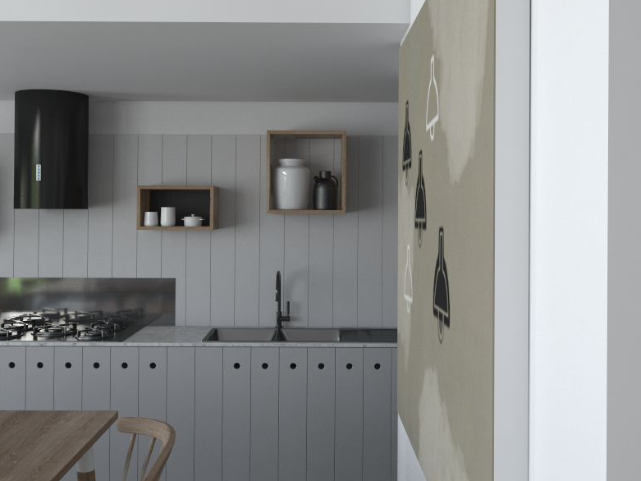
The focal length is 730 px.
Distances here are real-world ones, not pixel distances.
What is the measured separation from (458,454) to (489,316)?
39 cm

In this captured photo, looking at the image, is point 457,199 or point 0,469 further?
point 0,469

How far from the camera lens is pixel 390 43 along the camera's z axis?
290 cm

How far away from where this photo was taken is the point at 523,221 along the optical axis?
116cm

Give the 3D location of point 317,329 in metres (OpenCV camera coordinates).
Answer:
(-0.02, 0.54, 4.44)

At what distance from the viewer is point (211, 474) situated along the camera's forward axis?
3996 millimetres

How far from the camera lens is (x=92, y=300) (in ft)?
14.8

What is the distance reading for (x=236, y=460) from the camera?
13.1ft

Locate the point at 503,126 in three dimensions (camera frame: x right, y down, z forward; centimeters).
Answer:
(29, -18, 115)

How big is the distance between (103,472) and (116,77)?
6.95ft

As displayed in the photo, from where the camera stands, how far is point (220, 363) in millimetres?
3974

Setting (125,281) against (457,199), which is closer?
(457,199)

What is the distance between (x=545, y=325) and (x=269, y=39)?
6.78ft

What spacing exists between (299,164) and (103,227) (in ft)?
4.24

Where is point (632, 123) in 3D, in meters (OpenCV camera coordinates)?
(0.37, -0.14, 0.85)

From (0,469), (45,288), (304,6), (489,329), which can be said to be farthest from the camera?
(45,288)

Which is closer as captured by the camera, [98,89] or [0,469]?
[0,469]

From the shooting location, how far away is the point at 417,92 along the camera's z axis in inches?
78.5

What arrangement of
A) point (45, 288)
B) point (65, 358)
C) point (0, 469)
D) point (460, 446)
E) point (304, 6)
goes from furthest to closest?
point (45, 288) > point (65, 358) > point (304, 6) > point (0, 469) > point (460, 446)

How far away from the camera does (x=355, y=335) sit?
167 inches

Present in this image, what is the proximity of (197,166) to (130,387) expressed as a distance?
4.54 feet

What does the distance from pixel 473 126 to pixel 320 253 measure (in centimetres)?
326

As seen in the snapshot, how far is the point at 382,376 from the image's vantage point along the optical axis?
3.98m
